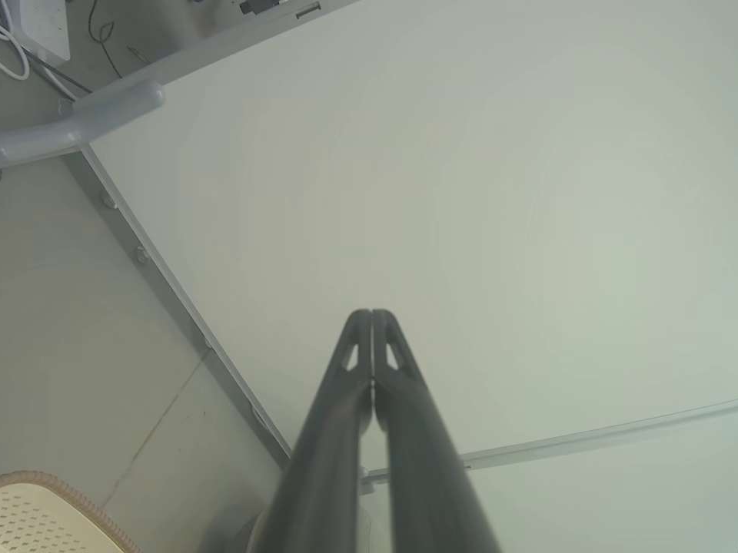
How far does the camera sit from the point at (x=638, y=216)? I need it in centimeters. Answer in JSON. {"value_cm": 62.5}
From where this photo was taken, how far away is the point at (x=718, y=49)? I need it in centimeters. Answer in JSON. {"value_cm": 50.3}
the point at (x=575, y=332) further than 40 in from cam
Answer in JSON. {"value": false}
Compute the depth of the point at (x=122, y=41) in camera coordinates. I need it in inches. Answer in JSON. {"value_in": 36.5}
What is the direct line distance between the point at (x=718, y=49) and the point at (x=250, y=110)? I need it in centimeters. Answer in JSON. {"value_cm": 68.7}
